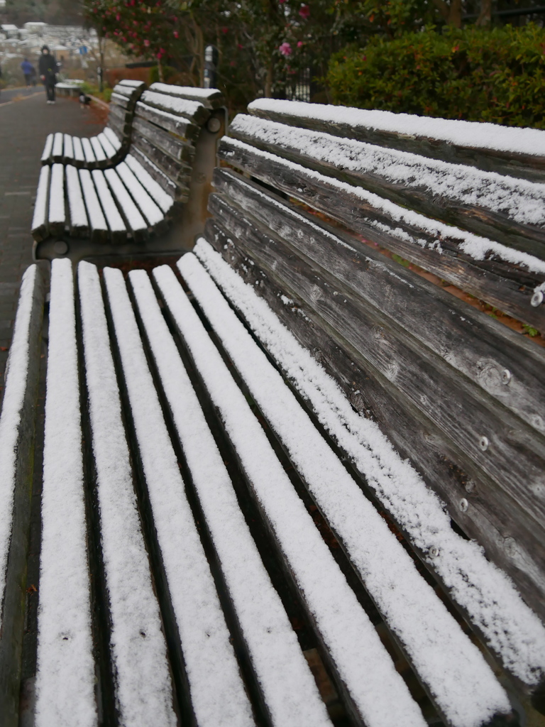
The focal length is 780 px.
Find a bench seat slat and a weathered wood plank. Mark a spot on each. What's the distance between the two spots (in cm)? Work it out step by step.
Bench seat slat: at (41, 206), depth ≈ 473.9 cm
Weathered wood plank: at (168, 121), depth ≈ 480.2 cm
Offset in the image plane ≈ 93.2 cm
Depth offset = 480.2 - 473.9 = 6.3 cm
Total distance = √(offset in the image plane² + depth offset²) = √(93.2² + 6.3²) = 93.4 cm
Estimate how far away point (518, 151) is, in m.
2.387
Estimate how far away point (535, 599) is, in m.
2.277
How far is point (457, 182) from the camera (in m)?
2.522
